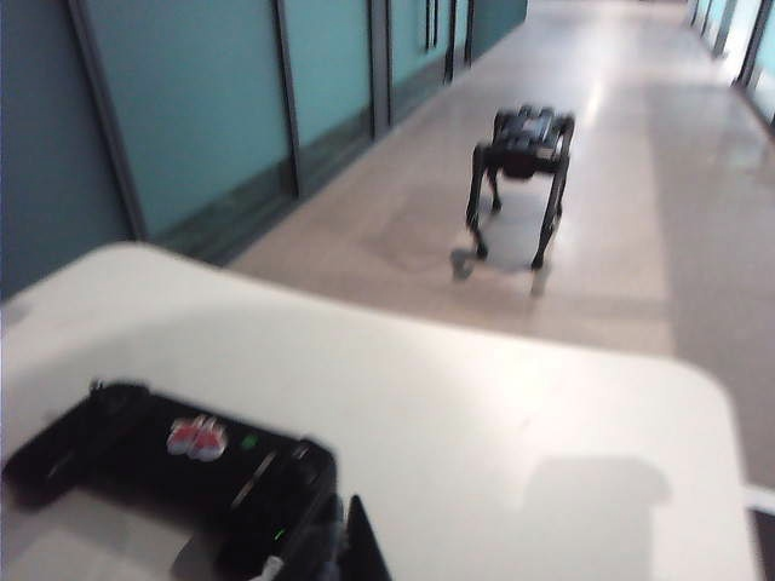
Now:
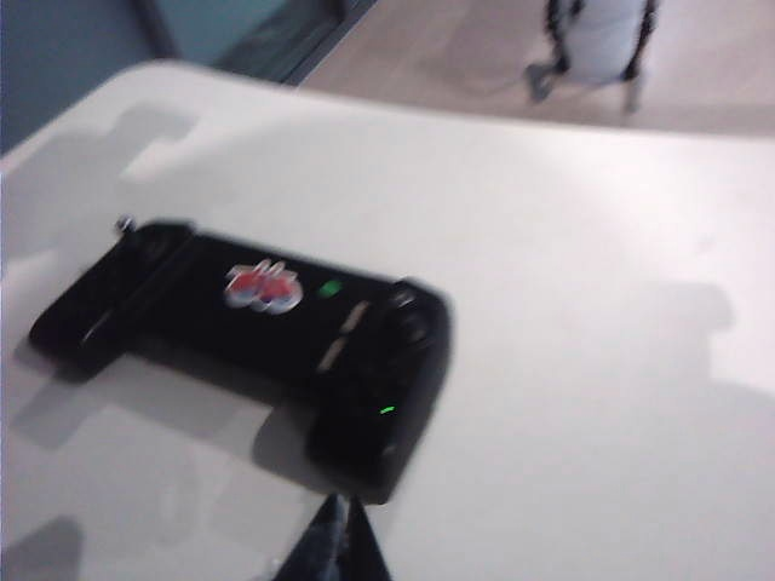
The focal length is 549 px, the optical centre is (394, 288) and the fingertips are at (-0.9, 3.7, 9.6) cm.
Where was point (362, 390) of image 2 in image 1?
[261, 520]
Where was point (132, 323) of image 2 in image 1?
[91, 462]
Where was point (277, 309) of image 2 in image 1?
[207, 457]
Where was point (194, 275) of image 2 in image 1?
[145, 426]
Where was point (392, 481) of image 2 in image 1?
out of view
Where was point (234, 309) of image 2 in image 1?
[174, 455]
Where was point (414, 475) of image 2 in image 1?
out of view
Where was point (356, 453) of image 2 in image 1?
[251, 568]
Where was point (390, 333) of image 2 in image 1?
[289, 477]
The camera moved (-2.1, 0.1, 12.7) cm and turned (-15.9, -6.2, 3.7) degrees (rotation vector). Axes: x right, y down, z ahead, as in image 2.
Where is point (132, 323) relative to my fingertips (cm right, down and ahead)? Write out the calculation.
In image 1: (91, 462)
Lens distortion: small
Corrected for the turn = (91, 462) rotated by (15.9, 6.2, -3.7) degrees = (183, 315)
Shift in x = 183 - 132 = 51 px
Pixels from centre = 183 - 394 = -211 px
Depth = (focal length * move right - pixels from centre * move ahead) / shift = (549 * (-2.1) - (-211) * 12.7) / 51 = (-1152.9 - (-2679.7)) / 51 = 1526.8 / 51 = 29.9 cm
Right of the camera = (x - centre x) * depth / focal length = (132 - 394) * 29.9 / 549 = -14.3 cm
Down from the camera = (y - centre y) * depth / focal length = (323 - 288) * 29.9 / 549 = 1.9 cm
Offset = (right, down, depth) - fingertips = (-14.3, 1.9, 29.9) - (-0.9, 3.7, 9.6) = (-13.4, -1.8, 20.3) cm
Is that point where the fingertips would close? no
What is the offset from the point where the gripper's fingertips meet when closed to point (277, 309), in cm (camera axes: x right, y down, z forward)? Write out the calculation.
In image 1: (207, 457)
Lens distortion: small
Corrected for the turn = (207, 457) rotated by (15.9, 6.2, -3.7) degrees = (284, 306)
Shift in x = 284 - 277 = 7 px, too small to triangulate
Depth: about 29.5 cm
Right of the camera = (x - centre x) * depth / focal length = (277 - 394) * 29.5 / 549 = -6.3 cm
Down from the camera = (y - centre y) * depth / focal length = (309 - 288) * 29.5 / 549 = 1.1 cm
Offset = (right, down, depth) - fingertips = (-6.3, 1.1, 29.5) - (-0.9, 3.7, 9.6) = (-5.4, -2.6, 19.9) cm
Is that point where the fingertips would close? no
